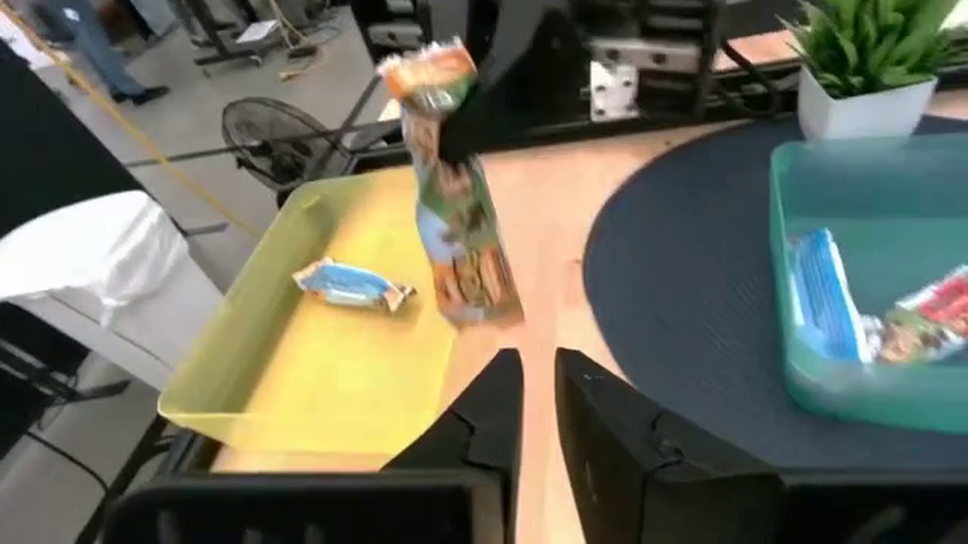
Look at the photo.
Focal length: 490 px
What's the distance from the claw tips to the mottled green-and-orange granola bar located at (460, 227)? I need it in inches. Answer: 4.4 in
